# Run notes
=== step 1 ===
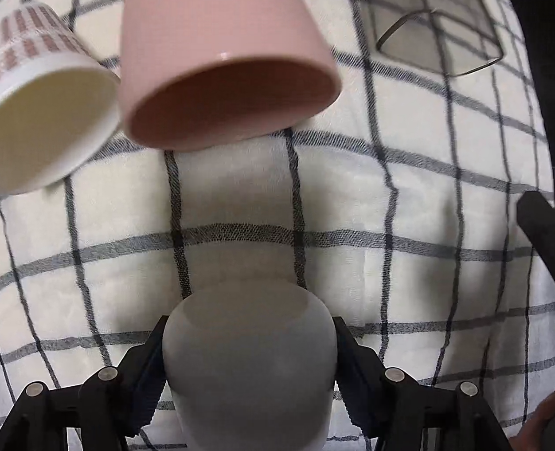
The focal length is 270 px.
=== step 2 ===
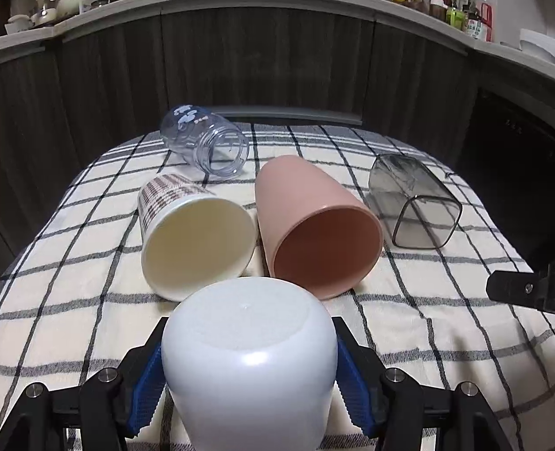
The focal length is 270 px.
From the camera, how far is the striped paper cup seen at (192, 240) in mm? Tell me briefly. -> Estimated at 154 mm.
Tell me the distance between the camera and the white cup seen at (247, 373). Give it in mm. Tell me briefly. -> 68 mm, roughly.
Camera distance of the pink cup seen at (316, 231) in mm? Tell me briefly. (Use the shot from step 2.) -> About 195 mm.
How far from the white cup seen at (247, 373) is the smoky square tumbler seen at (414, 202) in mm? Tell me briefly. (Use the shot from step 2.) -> Around 192 mm, point to point.
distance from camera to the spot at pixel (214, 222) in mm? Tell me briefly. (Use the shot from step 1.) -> 127 mm.
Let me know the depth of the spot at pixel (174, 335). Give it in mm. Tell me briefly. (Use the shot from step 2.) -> 81 mm or so.
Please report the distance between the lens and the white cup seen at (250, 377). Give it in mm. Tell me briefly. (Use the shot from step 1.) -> Close to 71 mm.
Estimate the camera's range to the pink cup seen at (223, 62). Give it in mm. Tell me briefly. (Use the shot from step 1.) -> Around 53 mm.
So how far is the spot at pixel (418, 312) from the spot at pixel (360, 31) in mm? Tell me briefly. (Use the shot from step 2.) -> 777 mm
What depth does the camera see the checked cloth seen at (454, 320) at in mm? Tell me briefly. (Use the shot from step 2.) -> About 172 mm from the camera.
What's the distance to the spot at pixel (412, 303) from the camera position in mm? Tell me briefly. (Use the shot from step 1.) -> 150 mm or so.
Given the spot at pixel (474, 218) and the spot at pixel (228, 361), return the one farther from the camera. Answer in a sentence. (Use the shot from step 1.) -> I think the spot at pixel (474, 218).
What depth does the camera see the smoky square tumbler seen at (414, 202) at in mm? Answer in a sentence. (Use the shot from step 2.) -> That's 204 mm.
